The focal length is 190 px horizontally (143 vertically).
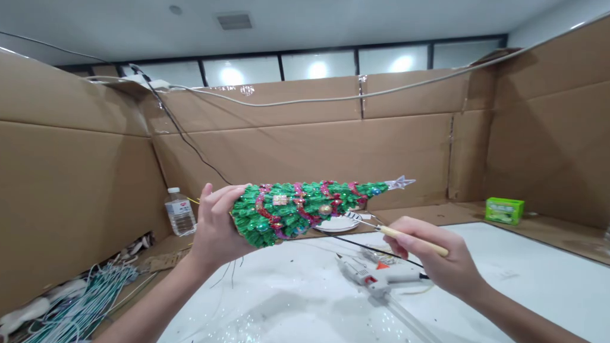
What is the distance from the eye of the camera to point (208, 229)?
0.638 ft

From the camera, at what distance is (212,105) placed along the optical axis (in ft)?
2.025

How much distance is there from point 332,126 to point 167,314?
0.679 metres

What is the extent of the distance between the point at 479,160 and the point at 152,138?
1163 mm

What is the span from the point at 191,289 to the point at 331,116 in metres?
0.660

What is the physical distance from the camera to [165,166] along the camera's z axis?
63.8cm

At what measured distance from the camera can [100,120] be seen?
0.470 m

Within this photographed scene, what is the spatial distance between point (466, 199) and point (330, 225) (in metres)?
0.593

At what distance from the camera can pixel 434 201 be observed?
73.2 centimetres

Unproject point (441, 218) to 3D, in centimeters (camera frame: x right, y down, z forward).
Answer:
(42.9, 20.1, 59.1)

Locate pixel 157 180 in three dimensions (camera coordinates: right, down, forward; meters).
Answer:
(-0.500, 0.041, 0.616)

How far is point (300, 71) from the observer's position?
8.429ft

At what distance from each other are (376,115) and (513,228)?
57.1 centimetres

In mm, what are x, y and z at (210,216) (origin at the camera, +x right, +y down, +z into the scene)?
(-100, 63, 188)

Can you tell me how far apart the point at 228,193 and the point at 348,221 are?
47.6cm

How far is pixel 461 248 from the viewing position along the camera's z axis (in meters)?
0.183

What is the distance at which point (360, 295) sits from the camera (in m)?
0.300

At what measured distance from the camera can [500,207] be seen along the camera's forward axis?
0.544 metres
